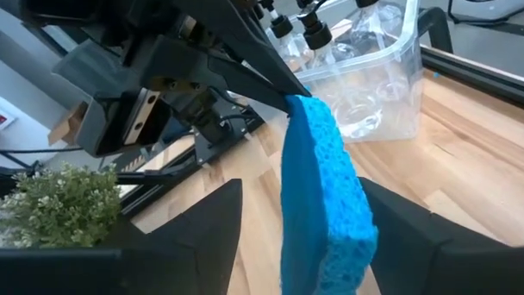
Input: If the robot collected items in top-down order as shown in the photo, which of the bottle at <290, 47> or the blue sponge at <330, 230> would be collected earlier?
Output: the bottle
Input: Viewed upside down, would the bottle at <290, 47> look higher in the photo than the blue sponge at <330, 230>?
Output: no
